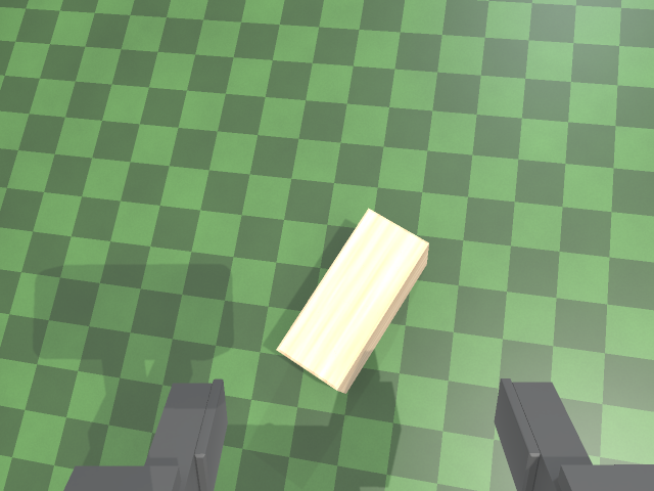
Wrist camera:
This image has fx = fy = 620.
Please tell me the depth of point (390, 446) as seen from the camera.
Around 269mm
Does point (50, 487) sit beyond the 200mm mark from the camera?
Yes
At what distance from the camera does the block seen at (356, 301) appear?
Around 248mm
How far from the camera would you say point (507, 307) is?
Around 278mm
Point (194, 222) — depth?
Around 308mm
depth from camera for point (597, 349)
Around 269mm
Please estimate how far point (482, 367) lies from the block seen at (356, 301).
Around 69mm
